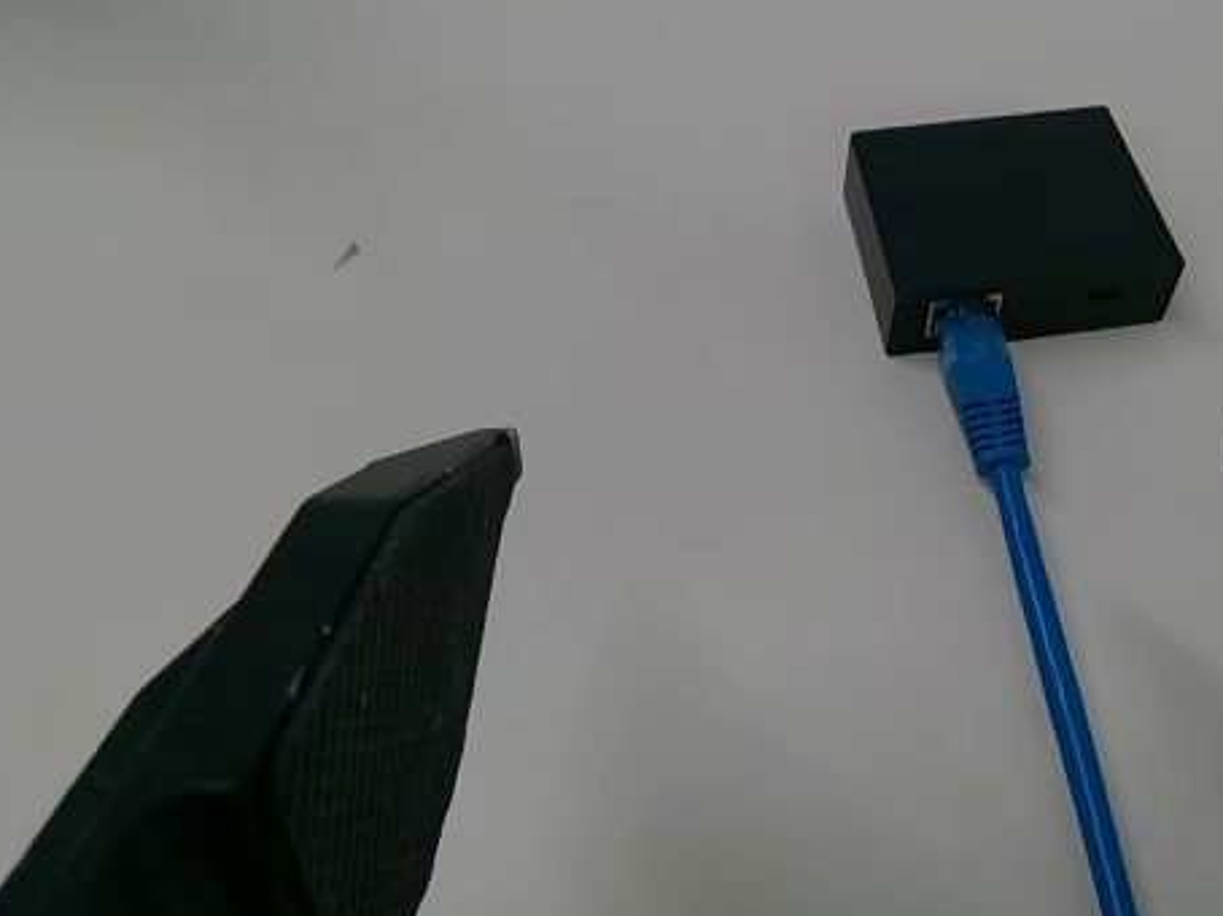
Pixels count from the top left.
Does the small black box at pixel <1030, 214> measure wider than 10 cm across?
no
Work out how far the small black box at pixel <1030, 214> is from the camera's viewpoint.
That's 19.9 cm.
